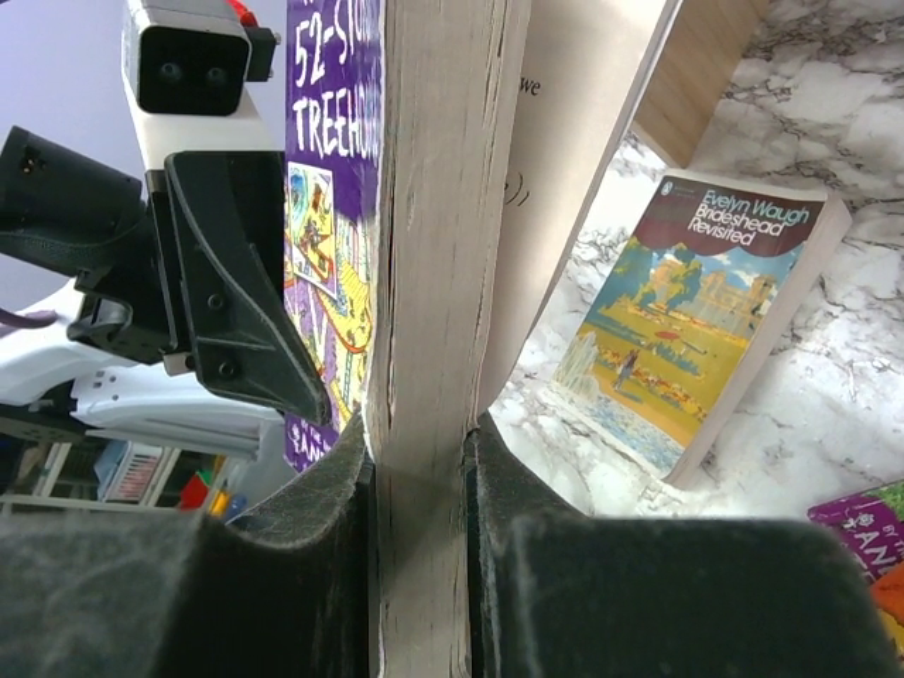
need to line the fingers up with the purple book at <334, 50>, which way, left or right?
Relative to the end effector, the purple book at <334, 50> falls on the left.

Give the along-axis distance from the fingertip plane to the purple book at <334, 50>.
In the pointing direction, the distance still to close between the jaws and the purple book at <334, 50> is 2.3 inches.

